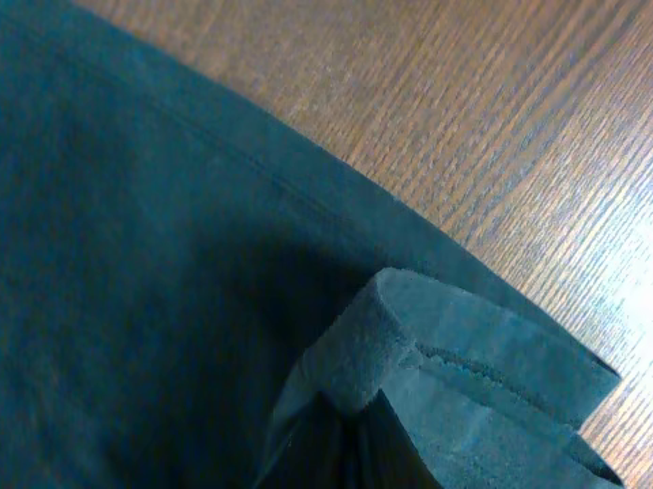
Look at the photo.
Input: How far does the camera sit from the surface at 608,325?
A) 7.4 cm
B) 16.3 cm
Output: B) 16.3 cm
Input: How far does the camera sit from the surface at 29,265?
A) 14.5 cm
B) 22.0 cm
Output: B) 22.0 cm
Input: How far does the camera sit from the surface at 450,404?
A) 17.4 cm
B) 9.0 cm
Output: A) 17.4 cm
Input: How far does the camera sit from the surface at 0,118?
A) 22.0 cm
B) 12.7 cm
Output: A) 22.0 cm
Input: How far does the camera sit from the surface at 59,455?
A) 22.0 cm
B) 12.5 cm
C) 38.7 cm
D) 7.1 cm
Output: A) 22.0 cm
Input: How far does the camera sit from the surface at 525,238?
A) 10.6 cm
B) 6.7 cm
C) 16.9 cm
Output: C) 16.9 cm
